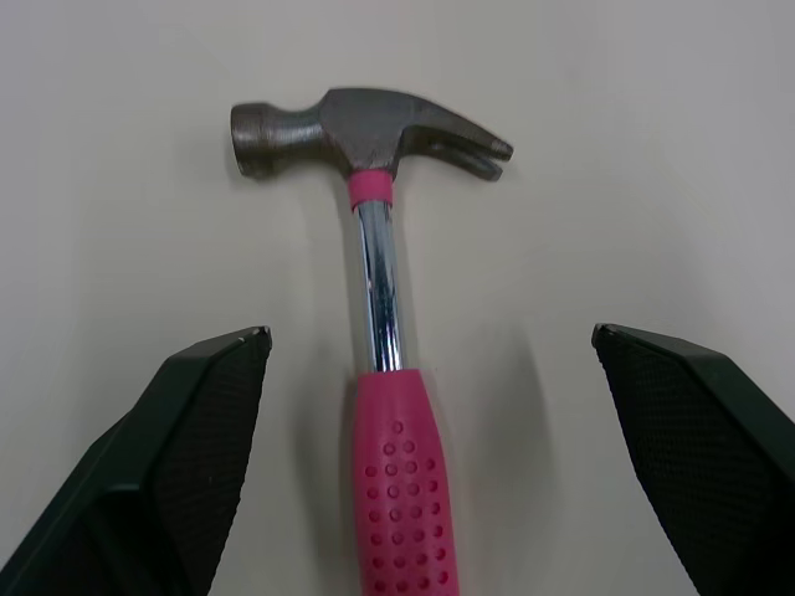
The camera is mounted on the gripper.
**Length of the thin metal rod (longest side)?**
45 millimeters

